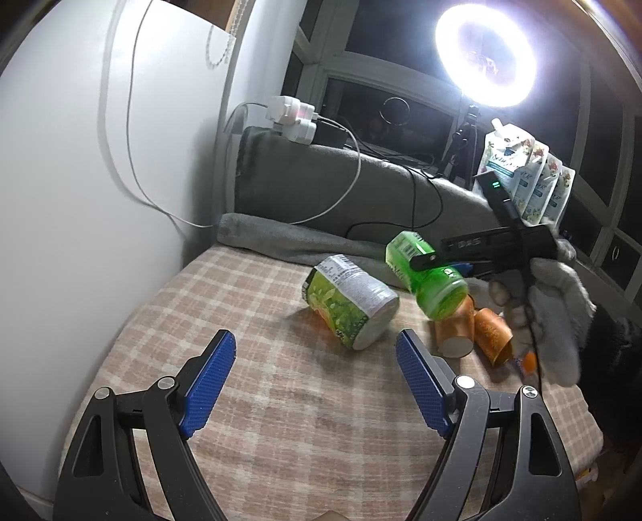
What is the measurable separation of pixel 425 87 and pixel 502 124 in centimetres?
63.1

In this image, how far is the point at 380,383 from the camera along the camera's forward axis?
24.9 cm

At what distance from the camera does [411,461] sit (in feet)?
0.55

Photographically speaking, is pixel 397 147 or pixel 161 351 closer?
pixel 161 351

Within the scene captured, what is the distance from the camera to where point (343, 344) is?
289mm

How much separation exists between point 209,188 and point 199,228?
3.17 inches

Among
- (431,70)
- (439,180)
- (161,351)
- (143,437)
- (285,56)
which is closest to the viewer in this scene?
(143,437)

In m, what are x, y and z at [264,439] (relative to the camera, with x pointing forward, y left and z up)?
(0.169, 0.044, -0.147)

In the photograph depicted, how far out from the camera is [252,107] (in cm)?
45.1

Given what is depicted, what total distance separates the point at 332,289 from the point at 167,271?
0.29 metres

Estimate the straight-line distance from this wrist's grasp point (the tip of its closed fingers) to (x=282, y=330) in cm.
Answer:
16.6

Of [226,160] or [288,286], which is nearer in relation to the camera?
[288,286]

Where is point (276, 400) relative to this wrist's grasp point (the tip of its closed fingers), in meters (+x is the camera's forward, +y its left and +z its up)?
(0.075, 0.037, -0.091)

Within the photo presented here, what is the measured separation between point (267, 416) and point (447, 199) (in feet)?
1.37

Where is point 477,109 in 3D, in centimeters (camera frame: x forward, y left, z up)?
(37.1, -35.2, 34.4)

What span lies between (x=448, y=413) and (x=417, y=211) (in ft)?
1.28

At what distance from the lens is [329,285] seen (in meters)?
0.28

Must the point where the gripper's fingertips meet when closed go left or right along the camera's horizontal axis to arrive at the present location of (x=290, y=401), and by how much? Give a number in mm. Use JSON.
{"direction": "left", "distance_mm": 24}

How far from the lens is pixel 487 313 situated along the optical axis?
323 millimetres

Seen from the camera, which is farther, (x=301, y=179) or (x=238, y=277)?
(x=301, y=179)

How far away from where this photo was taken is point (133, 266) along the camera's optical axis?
0.27 m

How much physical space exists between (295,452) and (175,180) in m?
0.39

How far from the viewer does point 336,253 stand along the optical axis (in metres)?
0.42

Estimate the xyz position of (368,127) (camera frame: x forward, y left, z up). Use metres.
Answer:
(1.020, -0.249, 0.660)

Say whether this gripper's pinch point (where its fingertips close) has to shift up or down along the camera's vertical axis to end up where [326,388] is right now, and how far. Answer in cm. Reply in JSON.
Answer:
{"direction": "down", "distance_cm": 8.9}

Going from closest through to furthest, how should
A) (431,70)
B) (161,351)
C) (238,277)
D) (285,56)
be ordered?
(161,351) < (238,277) < (285,56) < (431,70)

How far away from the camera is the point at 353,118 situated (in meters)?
1.01
